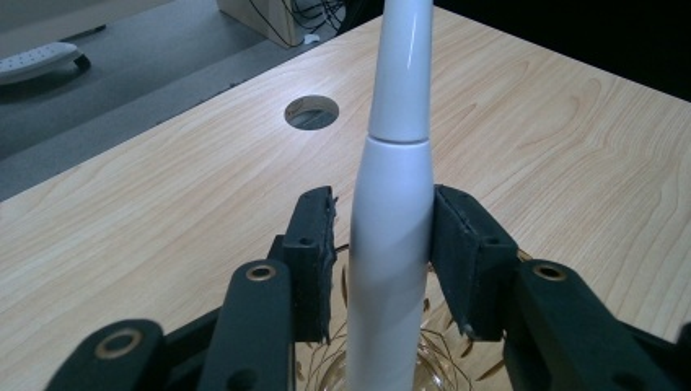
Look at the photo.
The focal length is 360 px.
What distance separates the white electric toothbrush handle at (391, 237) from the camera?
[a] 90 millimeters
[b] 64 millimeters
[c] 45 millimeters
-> a
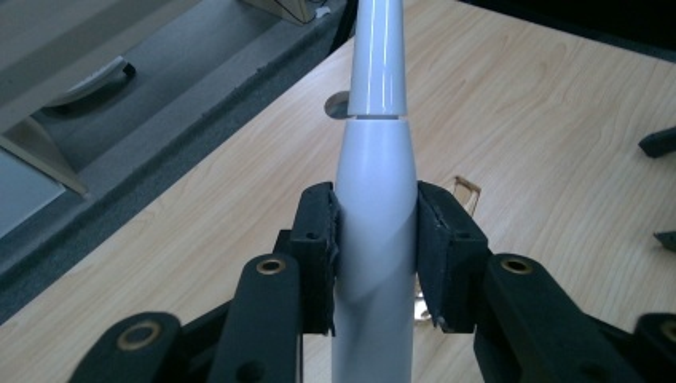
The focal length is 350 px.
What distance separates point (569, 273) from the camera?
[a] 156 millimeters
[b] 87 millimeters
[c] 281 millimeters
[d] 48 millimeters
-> c
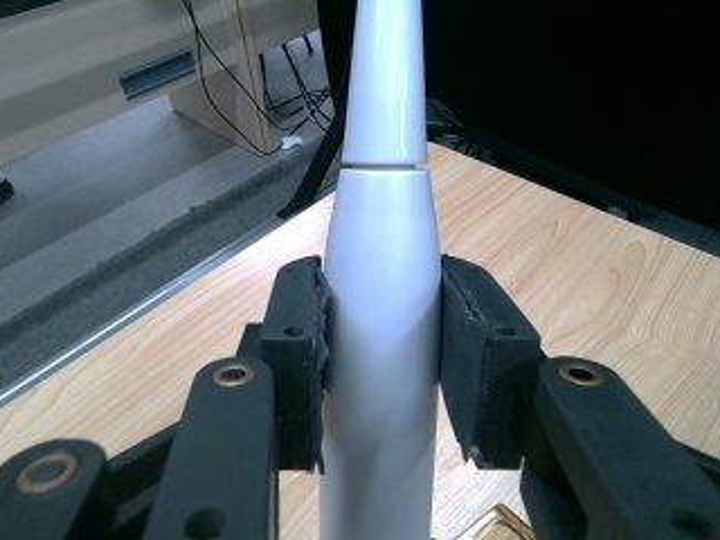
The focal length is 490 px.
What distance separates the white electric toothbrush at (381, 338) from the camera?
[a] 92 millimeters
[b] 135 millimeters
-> a
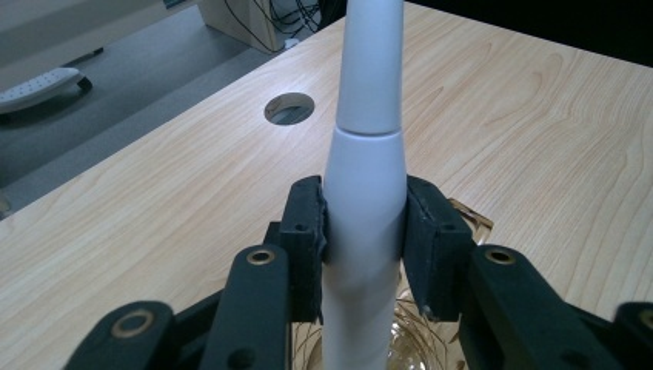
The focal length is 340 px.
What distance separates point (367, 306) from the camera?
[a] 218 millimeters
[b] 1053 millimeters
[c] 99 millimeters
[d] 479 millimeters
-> c
